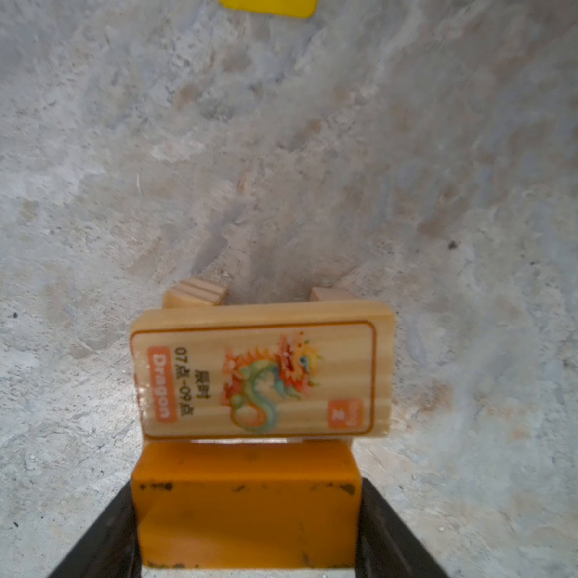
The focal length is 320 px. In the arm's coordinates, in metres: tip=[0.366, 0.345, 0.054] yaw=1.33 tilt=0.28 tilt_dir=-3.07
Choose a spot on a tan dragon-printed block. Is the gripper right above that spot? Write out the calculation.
Tan dragon-printed block: at (259, 370)
Going straight down, the gripper lands at: (242, 497)
Offset right in the image ≈ 0.006 m
Offset up in the image ≈ 0.040 m
Image right, in the arm's axes = (cos(yaw), sin(yaw)) = (cos(1.33), sin(1.33)) = (0.238, 0.971)
Image up, in the arm's axes = (-sin(yaw), cos(yaw)) = (-0.971, 0.238)
Move = offset right × image right + offset up × image up = 0.006 × (0.238, 0.971) + 0.040 × (-0.971, 0.238) = (-0.037, 0.015) m
Target = tip + move = (0.366, 0.345) + (-0.037, 0.015) = (0.329, 0.360) m
Distance to move = √((-0.037)² + 0.015²) = 0.040 m
Lined up (within 0.02 m)? 0.040 ≥ 0.02, so no
